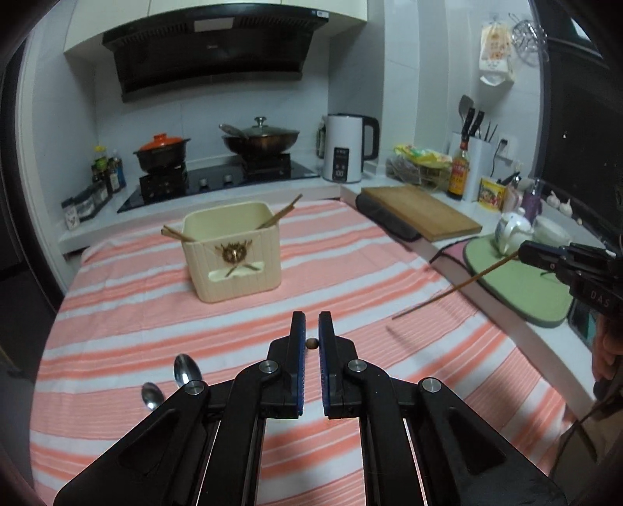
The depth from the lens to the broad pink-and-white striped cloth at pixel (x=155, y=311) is 361 mm.
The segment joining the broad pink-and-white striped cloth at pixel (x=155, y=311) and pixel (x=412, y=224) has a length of 560 mm.
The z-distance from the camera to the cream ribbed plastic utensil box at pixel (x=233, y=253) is 357 mm.
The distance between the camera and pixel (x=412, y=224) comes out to 510 mm.
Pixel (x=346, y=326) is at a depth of 361 mm.
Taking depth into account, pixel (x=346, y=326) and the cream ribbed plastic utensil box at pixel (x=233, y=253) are 208 mm apart.
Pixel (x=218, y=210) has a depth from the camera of 435 mm.
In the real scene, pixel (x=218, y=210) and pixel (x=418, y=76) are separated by 971 mm, point to point.
